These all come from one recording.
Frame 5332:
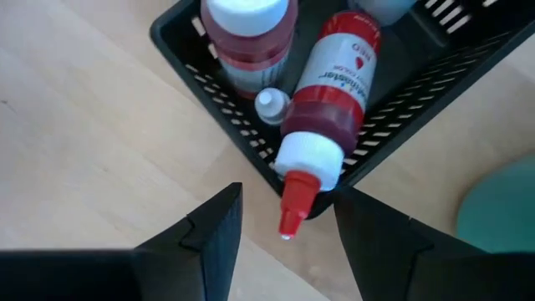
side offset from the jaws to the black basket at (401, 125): Right: 5.1 cm
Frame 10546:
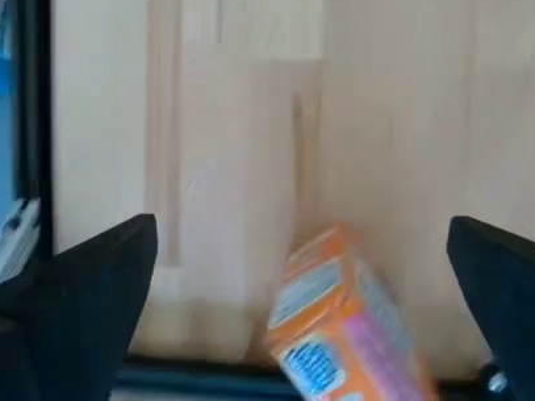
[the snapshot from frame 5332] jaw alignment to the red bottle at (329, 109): Right: 1.7 cm, up: 3.1 cm
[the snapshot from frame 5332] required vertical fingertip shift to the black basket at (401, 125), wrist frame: Up: 2.2 cm
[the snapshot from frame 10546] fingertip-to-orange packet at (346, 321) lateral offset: Right: 1.9 cm
